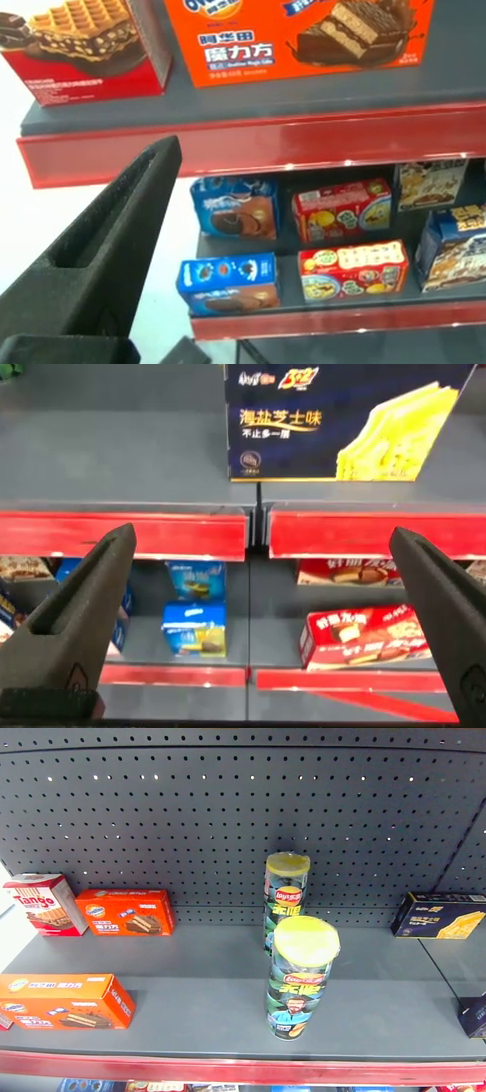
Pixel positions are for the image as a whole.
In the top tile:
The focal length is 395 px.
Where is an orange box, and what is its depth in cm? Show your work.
Pixel: (290, 15)
Opposite edges: (171, 20), (430, 20)
Size in the image = 430 - 171 = 259 px
Physical size ≈ 16.5 cm
Depth = focal length * physical size / size in the image = 395 * 16.5 / 259 = 25.2 cm
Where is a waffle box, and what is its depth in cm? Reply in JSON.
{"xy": [68, 15], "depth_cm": 22.9}
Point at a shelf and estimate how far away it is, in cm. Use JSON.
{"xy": [350, 133], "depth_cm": 26.6}
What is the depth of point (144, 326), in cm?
100.3
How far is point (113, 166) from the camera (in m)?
0.273
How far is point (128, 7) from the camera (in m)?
0.230
